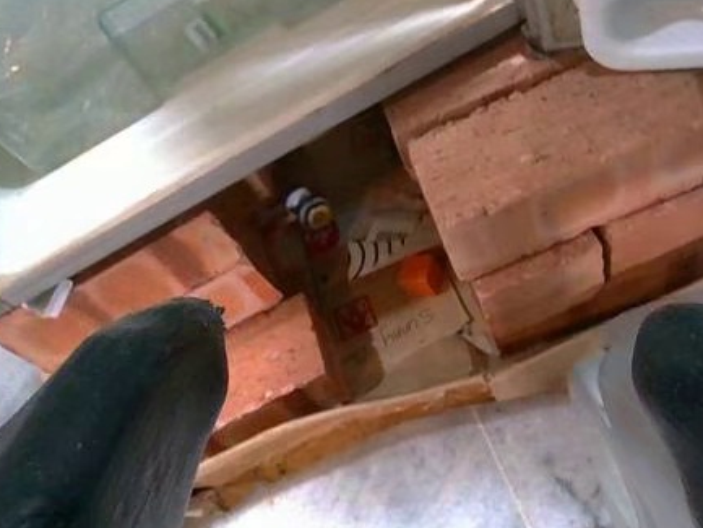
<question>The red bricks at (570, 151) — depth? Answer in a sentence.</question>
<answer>The picture puts the red bricks at (570, 151) at a depth of 41.4 centimeters.</answer>
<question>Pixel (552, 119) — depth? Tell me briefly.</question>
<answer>The picture puts pixel (552, 119) at a depth of 43.2 centimeters.</answer>
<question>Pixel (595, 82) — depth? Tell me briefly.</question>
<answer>The picture puts pixel (595, 82) at a depth of 43.3 centimeters.</answer>
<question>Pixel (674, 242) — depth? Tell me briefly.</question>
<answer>The picture puts pixel (674, 242) at a depth of 47.1 centimeters.</answer>
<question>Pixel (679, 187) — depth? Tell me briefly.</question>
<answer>The picture puts pixel (679, 187) at a depth of 43.3 centimeters.</answer>
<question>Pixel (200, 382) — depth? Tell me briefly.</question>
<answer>The picture puts pixel (200, 382) at a depth of 9.2 centimeters.</answer>
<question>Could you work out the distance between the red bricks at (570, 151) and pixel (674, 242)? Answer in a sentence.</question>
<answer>The Euclidean distance from the red bricks at (570, 151) to pixel (674, 242) measures 12.6 centimeters.</answer>
